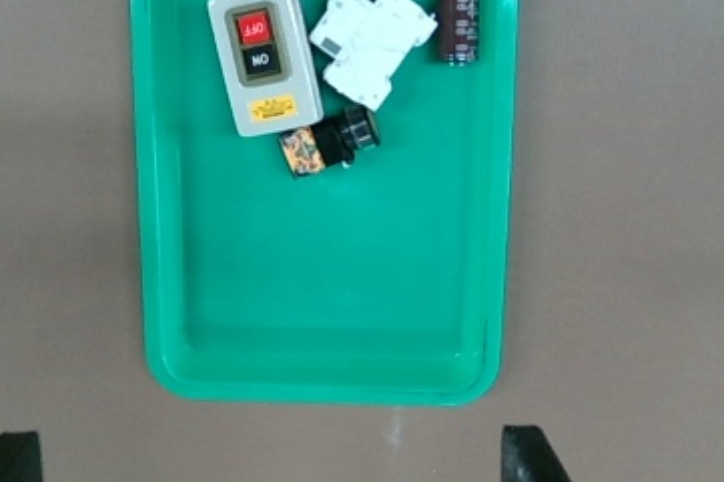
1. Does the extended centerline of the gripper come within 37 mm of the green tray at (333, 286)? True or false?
False.
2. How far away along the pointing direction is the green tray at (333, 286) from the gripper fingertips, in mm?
424 mm.
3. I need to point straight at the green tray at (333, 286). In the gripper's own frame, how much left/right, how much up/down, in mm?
Right: 16 mm, down: 80 mm.
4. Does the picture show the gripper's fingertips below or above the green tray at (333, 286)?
Below.
